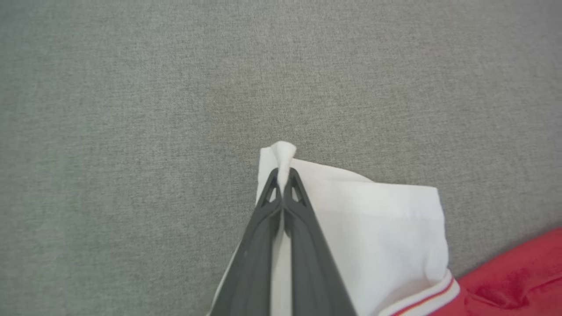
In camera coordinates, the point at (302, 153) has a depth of 12.5cm.
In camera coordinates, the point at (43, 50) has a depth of 14.0cm.
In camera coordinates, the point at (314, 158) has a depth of 12.5cm.
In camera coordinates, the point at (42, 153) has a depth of 12.4cm.
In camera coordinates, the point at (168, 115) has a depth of 12.9cm.
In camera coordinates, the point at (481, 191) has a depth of 12.5cm.
